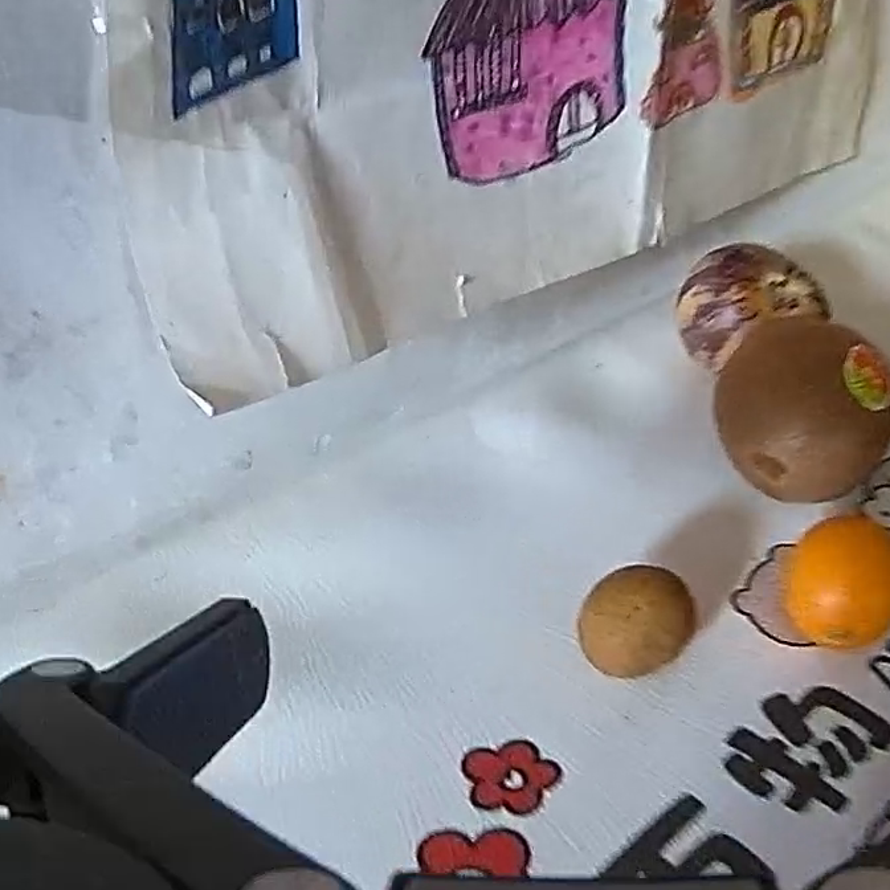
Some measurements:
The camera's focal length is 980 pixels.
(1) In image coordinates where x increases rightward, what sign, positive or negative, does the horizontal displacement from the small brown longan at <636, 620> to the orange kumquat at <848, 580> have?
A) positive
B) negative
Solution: A
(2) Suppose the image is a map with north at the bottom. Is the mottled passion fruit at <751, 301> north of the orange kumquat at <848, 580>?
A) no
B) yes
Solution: A
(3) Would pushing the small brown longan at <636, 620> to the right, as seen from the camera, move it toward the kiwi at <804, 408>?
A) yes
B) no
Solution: A
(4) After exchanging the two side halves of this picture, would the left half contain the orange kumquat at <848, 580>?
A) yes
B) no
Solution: A
